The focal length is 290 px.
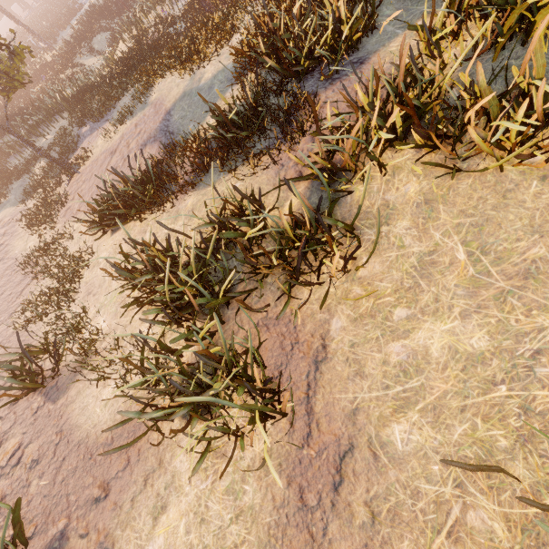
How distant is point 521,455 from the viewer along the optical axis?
259cm

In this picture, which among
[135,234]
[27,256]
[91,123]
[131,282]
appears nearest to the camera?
[131,282]

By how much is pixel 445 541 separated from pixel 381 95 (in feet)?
20.5

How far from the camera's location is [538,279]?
3056 mm

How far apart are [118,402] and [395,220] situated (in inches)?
218

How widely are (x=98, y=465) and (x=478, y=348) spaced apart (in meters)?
5.63

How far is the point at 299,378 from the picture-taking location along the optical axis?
3914 mm

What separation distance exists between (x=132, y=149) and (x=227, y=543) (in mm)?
11026

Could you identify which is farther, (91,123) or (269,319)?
(91,123)

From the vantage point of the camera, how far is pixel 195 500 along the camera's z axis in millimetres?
3750

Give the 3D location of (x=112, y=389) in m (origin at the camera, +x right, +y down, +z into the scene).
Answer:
(-2.97, 2.12, 5.44)

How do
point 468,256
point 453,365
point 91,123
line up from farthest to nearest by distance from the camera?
point 91,123, point 468,256, point 453,365

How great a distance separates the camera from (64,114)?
1709cm

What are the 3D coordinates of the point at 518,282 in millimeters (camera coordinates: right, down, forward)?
(2677, 88, 3135)

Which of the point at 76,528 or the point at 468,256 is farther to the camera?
the point at 76,528

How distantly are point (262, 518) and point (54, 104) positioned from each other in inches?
884

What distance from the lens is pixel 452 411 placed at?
2.97 metres

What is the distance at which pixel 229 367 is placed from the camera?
4.02m

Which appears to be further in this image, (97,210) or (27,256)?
(27,256)

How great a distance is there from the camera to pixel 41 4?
256ft

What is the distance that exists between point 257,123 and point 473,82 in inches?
155

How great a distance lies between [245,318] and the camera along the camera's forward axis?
189 inches

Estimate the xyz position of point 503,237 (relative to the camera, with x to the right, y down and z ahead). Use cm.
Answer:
(271, -44, 338)
